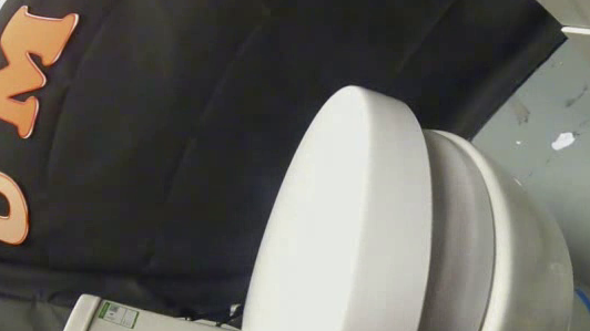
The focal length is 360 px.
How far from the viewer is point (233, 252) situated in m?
1.252

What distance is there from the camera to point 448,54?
3.380 feet

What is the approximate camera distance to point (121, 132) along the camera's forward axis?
99.2 centimetres

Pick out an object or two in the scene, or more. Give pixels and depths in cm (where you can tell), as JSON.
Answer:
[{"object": "black cloth wall", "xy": [193, 108], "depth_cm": 100.7}, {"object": "bowl", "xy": [504, 274]}, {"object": "toilet lid", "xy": [339, 274]}]

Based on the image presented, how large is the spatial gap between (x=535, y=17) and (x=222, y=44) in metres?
1.025

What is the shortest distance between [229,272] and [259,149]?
55.7cm

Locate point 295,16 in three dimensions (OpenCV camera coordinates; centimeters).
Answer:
(-3.6, -48.5, 93.1)

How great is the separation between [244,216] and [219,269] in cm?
27.9

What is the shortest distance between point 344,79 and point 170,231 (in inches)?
31.11

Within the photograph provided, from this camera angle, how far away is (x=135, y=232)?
3.764 ft

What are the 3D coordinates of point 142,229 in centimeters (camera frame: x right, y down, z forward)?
(-54.7, 21.4, 114.7)

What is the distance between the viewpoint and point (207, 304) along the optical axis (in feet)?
4.424

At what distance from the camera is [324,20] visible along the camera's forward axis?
94.8cm

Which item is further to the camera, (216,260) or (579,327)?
(216,260)

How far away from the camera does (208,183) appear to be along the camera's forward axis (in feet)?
3.671

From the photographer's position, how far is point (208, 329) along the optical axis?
1.953 feet

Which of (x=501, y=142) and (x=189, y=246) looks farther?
(x=189, y=246)

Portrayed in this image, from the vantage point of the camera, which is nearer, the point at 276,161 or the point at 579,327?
the point at 579,327
